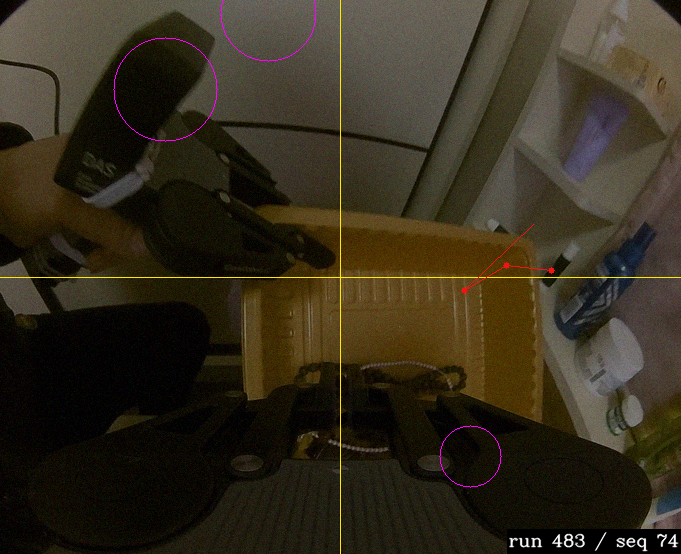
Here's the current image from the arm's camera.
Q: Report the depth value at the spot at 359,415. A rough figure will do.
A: 9 cm
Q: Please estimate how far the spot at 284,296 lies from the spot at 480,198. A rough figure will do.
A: 27 cm
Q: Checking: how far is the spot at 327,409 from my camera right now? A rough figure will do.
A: 9 cm
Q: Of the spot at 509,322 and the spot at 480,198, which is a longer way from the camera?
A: The spot at 480,198
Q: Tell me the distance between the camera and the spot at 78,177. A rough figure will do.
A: 8 cm
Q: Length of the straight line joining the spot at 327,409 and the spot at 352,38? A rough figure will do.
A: 48 cm
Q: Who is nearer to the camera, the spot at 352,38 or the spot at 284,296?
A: The spot at 284,296
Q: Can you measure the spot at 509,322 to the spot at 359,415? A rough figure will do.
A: 26 cm
